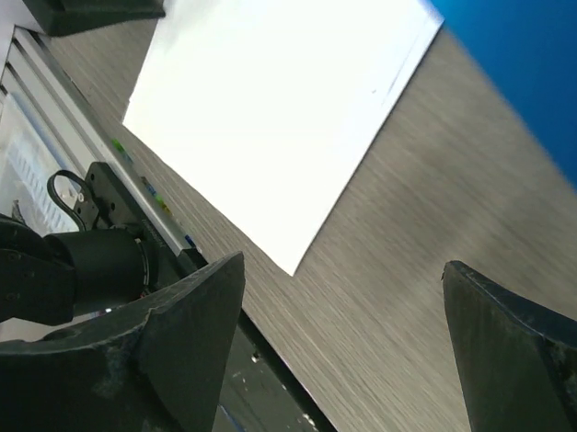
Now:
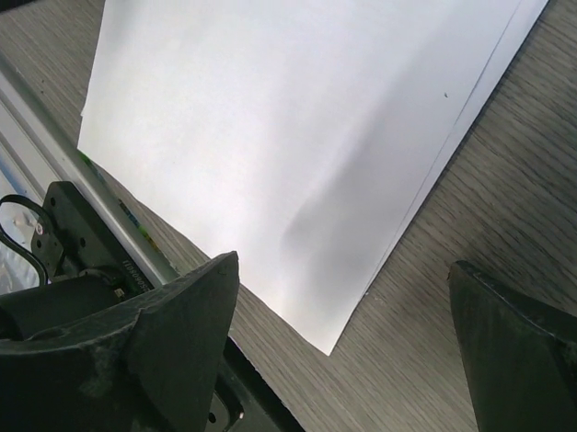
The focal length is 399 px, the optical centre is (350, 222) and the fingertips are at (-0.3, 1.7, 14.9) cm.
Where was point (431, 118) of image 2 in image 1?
[363, 107]
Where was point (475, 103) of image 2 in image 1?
[390, 99]
